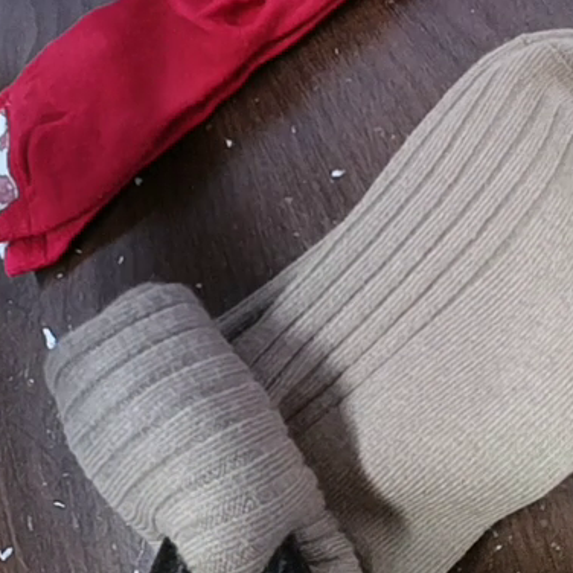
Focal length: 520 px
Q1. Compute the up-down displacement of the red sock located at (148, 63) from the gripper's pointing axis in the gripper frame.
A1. Up: 8.9 centimeters.

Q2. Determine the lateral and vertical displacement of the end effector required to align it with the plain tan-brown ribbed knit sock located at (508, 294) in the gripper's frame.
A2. Right: 5.1 centimeters, then up: 5.0 centimeters.

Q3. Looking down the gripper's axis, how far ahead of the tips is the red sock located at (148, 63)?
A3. Approx. 9.7 centimeters.

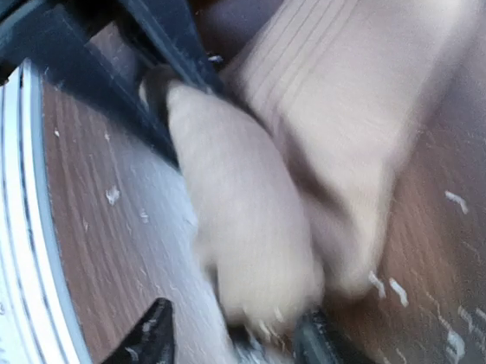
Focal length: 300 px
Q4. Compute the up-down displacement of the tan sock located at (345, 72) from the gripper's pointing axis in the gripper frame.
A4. Up: 7.3 centimeters.

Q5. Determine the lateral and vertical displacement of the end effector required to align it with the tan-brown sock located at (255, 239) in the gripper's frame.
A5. Right: 0.6 centimeters, then up: 3.2 centimeters.

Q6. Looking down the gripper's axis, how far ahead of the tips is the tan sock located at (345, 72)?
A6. Approx. 5.5 centimeters.

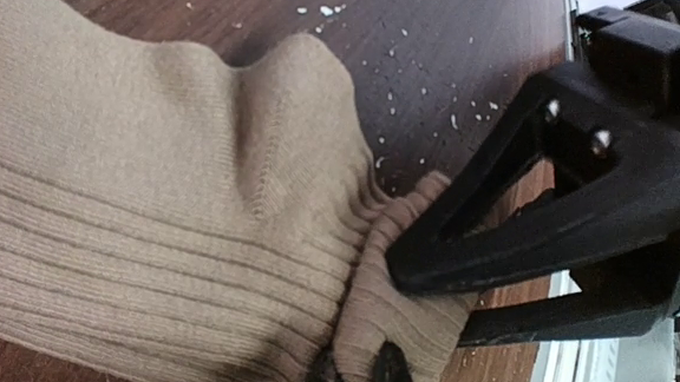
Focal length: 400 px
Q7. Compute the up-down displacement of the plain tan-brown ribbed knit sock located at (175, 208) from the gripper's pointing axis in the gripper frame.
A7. Up: 4.4 centimeters.

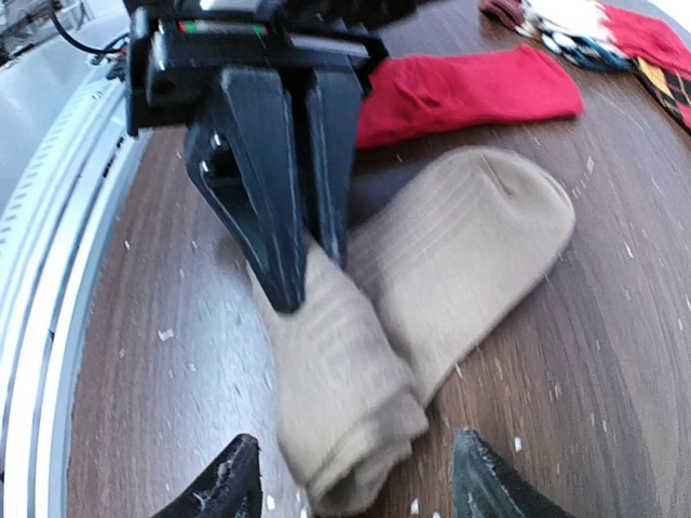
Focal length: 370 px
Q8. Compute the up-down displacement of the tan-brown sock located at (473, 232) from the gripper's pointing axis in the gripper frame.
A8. Up: 3.6 centimeters.

